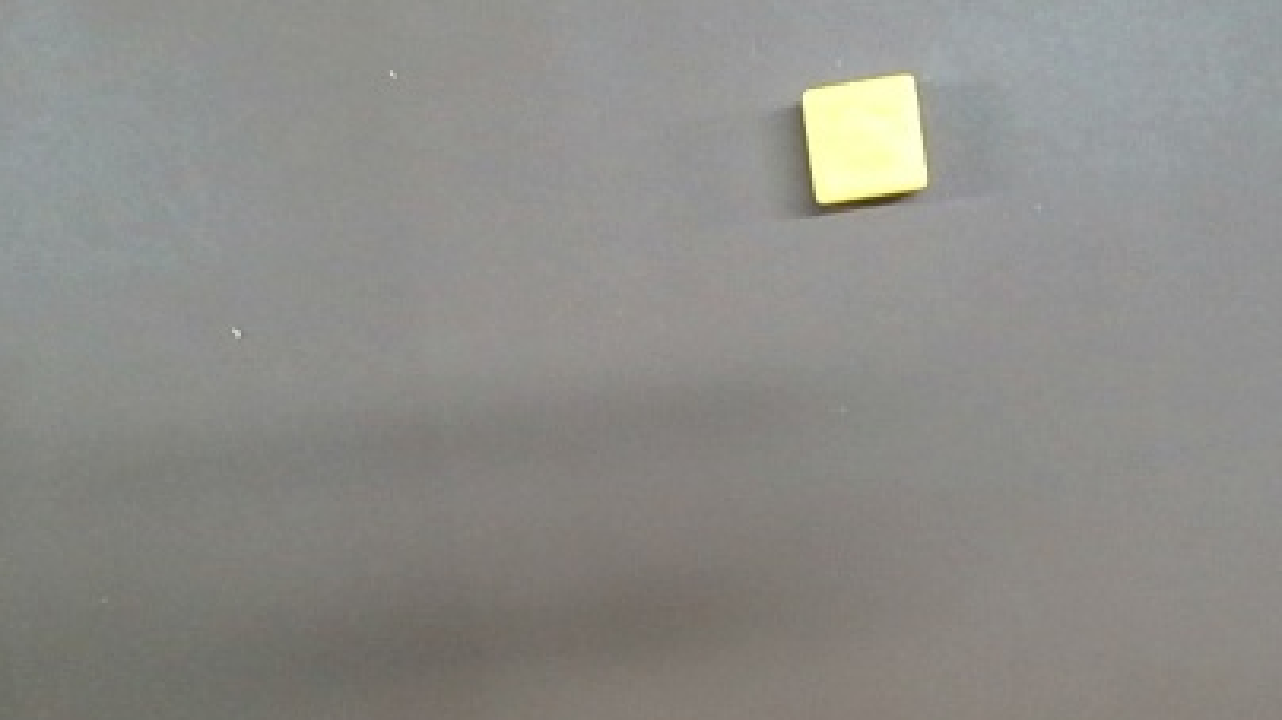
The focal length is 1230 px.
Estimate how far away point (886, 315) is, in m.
0.60
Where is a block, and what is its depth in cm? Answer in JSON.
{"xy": [864, 137], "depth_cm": 54.7}
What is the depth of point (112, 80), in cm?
59.1
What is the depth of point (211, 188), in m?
0.60
